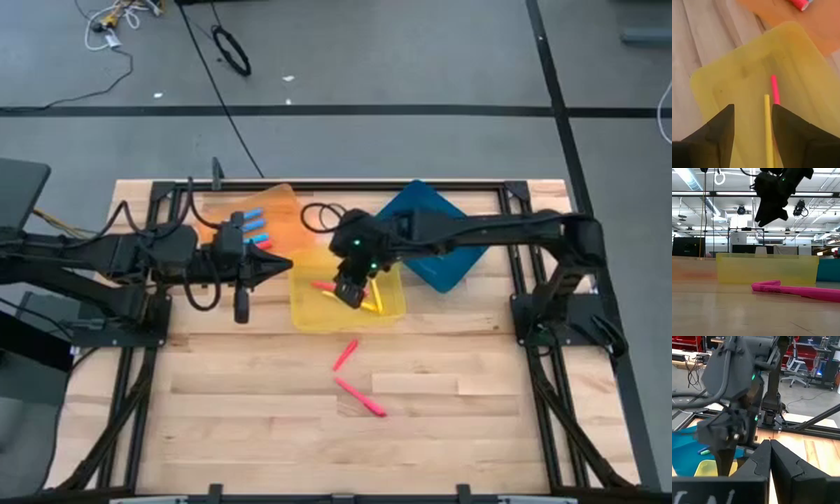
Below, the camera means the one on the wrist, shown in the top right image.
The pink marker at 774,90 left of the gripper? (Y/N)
N
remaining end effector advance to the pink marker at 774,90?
About 0.149 m.
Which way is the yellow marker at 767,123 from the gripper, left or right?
Right for the yellow marker at 767,123.
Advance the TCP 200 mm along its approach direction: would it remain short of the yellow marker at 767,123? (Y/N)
N
